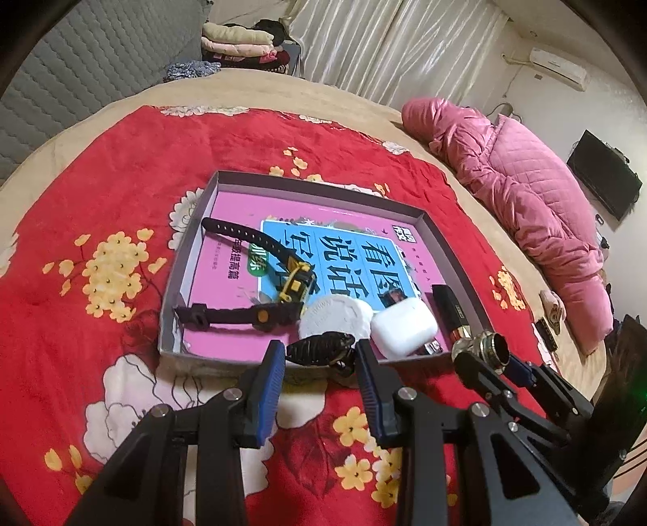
Can you tell how far the surface at (172, 199) is from the camera? Tell me briefly.
Answer: That's 23.2 cm.
Give the pixel coordinates of a watch.
Answer: (259, 314)
What's the z-distance of the surface at (456, 189) from the camera? Tell me briefly.
Answer: That's 63.5 cm.
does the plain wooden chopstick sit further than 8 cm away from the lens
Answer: I can't tell, because I don't see any plain wooden chopstick.
Find the white case. Give the pixel, then the depth in centimetres.
Answer: (404, 328), 19.5 cm
